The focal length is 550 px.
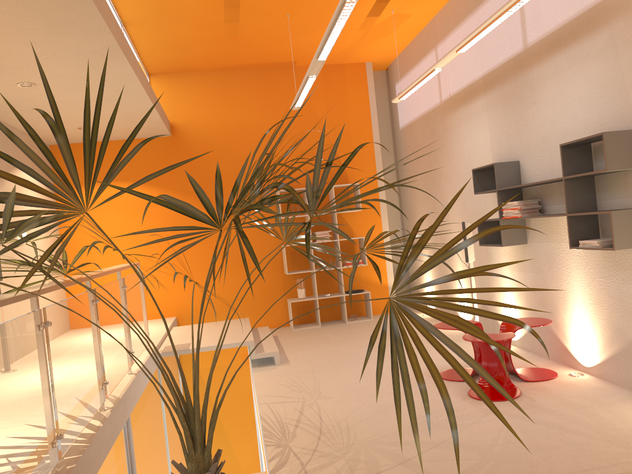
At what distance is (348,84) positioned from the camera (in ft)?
27.2

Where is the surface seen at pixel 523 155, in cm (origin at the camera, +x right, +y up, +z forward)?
(192, 76, 508)

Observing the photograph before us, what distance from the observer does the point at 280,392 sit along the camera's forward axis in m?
4.84

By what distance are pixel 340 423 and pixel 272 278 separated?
433 centimetres

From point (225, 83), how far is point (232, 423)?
196 inches

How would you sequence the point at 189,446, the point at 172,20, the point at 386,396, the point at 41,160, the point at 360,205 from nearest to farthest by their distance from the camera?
the point at 41,160, the point at 189,446, the point at 386,396, the point at 172,20, the point at 360,205

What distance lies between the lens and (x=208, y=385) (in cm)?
271

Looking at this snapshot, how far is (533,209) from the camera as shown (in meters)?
4.82

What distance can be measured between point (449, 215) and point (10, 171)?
5192 millimetres

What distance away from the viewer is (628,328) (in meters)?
3.94

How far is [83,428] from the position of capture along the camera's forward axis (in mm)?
3054

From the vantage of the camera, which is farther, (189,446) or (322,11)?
(322,11)

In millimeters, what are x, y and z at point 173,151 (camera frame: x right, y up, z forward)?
(-2062, 1234, 7901)

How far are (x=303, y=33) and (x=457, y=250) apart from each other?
18.0 ft

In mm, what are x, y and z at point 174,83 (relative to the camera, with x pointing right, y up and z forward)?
(-2045, 2224, 7903)

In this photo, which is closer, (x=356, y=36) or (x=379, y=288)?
(x=356, y=36)

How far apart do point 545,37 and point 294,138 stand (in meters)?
4.25

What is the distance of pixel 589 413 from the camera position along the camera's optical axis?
3.62 meters

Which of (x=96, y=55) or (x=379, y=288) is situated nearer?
(x=96, y=55)

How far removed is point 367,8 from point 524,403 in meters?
4.57

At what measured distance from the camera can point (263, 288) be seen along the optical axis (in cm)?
810

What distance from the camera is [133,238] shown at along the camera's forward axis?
307 inches

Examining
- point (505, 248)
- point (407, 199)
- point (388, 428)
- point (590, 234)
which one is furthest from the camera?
point (407, 199)
